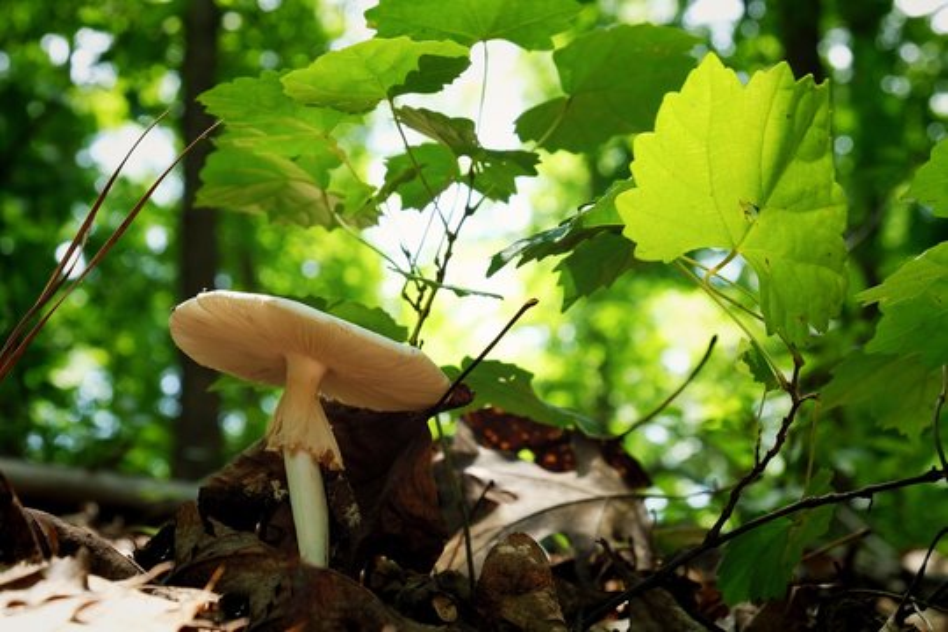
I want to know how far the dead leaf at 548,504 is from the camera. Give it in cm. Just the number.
56
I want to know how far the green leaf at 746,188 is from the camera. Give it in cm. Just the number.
41
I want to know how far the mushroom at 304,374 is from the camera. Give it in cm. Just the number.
48
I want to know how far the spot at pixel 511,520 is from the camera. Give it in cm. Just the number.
55
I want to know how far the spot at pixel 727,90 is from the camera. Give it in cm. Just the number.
40
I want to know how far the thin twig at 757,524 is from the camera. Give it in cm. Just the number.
45
